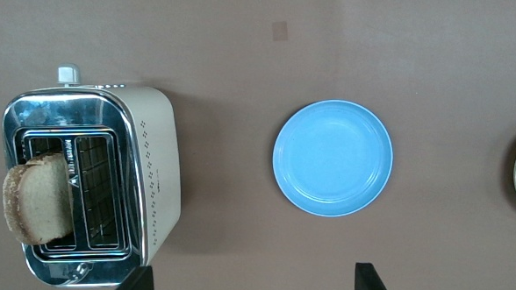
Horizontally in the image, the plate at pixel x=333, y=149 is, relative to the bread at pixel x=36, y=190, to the right.
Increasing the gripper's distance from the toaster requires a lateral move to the right.
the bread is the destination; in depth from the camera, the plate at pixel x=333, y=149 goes closer
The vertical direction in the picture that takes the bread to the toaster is up.
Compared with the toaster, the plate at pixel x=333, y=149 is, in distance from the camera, farther.
